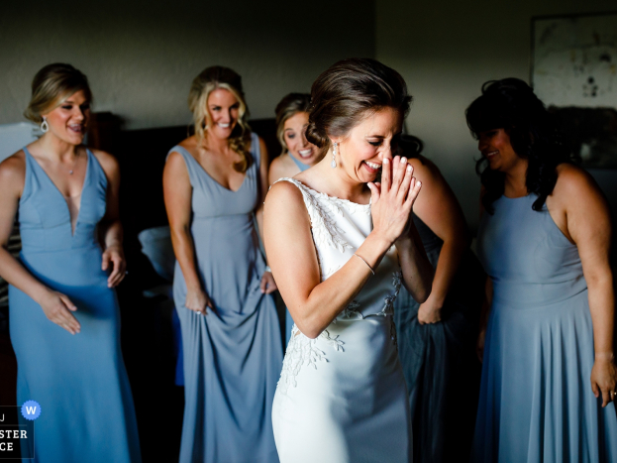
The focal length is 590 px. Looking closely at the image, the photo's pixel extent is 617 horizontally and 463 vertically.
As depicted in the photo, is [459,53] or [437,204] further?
[459,53]

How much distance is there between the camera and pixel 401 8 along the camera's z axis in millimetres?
6048

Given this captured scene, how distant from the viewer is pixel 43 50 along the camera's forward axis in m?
3.01

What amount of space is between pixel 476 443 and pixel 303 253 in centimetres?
131

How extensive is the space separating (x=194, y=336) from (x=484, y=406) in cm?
124

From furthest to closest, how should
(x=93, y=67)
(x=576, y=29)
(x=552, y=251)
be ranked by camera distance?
(x=576, y=29), (x=93, y=67), (x=552, y=251)

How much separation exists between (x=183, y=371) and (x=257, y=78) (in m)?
2.50

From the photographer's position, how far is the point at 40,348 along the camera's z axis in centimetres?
226

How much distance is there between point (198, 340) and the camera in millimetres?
2603

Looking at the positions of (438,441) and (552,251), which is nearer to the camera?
(552,251)

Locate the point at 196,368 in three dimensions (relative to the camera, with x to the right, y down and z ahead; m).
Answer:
(-0.49, 0.59, 2.58)

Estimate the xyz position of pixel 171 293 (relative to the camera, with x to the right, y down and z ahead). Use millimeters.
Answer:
(-765, 349, 3329)

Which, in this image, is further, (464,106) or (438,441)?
(464,106)

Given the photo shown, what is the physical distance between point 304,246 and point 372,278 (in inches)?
9.1

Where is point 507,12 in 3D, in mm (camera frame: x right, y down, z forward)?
(1826, -2007, 5414)

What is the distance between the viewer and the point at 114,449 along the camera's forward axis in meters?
2.39

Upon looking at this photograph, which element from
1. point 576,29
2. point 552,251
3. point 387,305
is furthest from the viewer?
point 576,29

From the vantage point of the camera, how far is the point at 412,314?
235 cm

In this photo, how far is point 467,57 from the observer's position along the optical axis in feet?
18.7

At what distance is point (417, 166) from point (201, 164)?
1.01 metres

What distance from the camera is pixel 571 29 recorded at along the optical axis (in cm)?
503

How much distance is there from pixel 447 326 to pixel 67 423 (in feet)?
5.00

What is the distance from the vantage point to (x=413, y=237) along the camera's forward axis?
5.17ft
